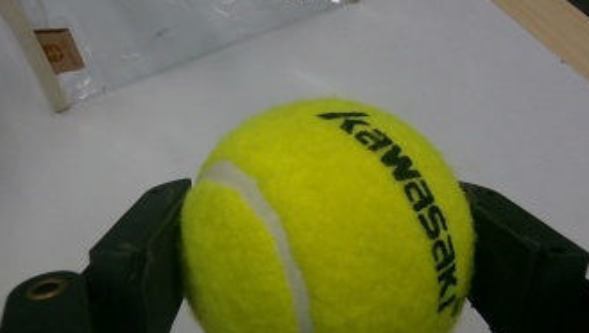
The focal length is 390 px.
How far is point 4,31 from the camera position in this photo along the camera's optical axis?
0.286 m

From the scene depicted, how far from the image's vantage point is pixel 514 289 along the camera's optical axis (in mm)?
69

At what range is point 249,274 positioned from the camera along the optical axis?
2.18 inches

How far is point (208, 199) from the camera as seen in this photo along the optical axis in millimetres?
62

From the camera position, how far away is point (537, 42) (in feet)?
1.057

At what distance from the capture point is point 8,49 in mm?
278

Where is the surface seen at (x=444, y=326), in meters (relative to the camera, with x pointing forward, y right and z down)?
(0.061, 0.024, 0.025)

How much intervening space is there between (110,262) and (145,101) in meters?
0.223

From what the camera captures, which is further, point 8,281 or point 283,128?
point 8,281

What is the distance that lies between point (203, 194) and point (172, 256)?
0.019 metres

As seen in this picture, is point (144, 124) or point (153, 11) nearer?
point (144, 124)

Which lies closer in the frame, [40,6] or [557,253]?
[557,253]

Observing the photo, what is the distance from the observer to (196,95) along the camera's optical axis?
270 mm

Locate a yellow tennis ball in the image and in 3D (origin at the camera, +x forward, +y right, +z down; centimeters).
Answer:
(328, 244), at (5.2, 0.5, 1.1)

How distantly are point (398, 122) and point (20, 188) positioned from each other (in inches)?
9.52

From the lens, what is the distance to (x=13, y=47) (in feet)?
0.916

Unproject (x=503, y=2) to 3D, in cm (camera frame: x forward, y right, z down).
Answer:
(37.8, 19.9, -15.5)
